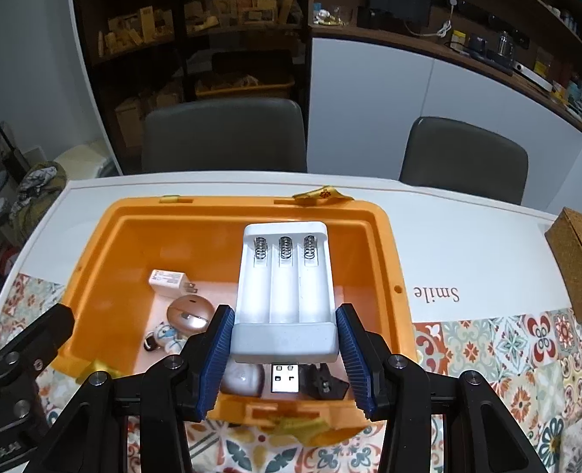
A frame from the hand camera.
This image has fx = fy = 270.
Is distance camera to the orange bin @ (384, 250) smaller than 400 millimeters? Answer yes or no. Yes.
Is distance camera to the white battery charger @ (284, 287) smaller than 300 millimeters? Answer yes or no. Yes.
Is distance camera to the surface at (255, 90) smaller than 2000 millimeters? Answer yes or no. Yes.
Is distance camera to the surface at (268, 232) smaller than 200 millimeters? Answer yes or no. Yes.
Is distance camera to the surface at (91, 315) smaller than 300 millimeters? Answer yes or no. Yes.
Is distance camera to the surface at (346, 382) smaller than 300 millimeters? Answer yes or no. Yes.
